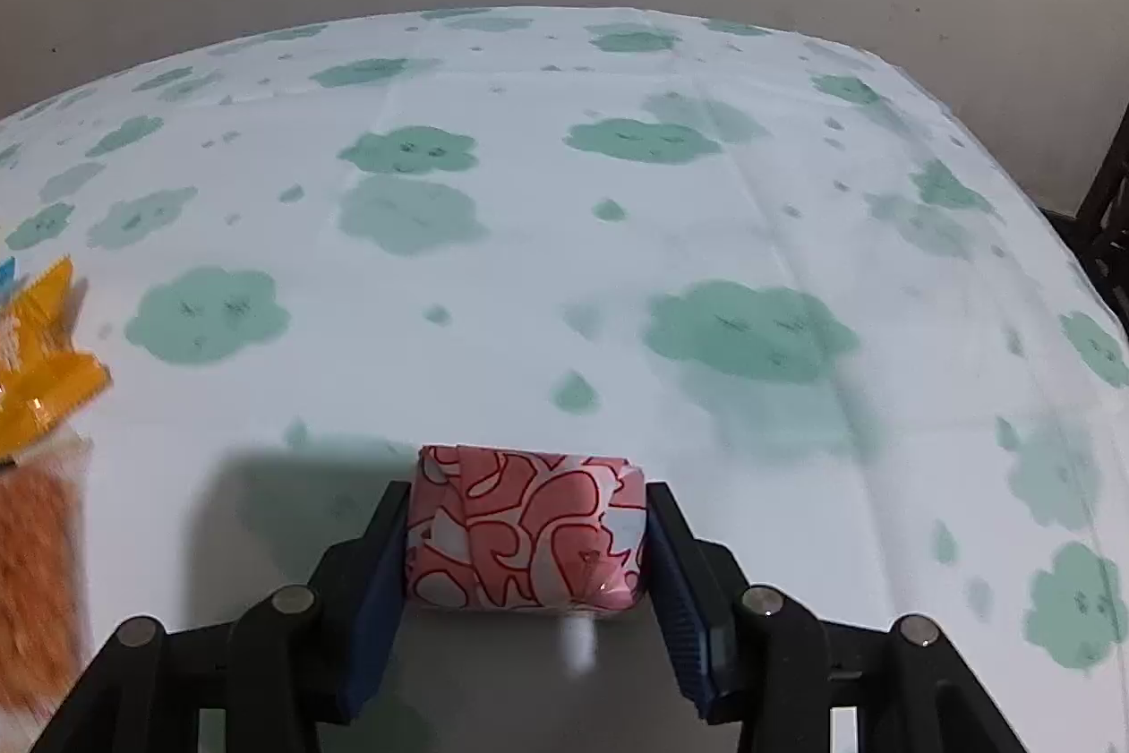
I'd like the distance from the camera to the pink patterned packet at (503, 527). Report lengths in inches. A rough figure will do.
I'd say 4in.
